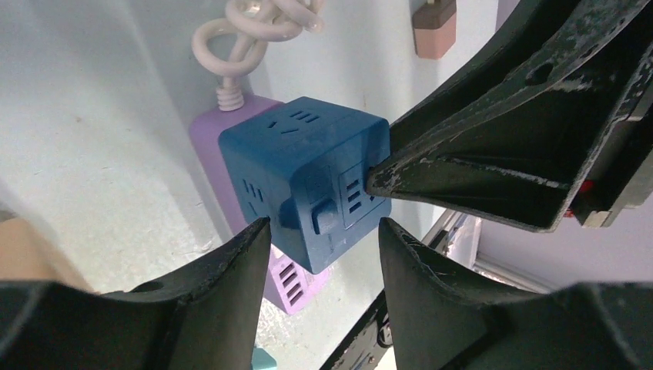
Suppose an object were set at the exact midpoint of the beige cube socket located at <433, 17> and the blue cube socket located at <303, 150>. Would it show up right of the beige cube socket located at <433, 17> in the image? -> No.
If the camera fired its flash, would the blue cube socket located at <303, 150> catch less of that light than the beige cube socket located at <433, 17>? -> No.
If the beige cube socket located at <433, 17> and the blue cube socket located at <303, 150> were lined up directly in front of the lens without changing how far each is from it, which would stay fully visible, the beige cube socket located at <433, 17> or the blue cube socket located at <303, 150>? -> The blue cube socket.
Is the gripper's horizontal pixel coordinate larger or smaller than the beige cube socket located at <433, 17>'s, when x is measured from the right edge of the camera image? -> Larger.
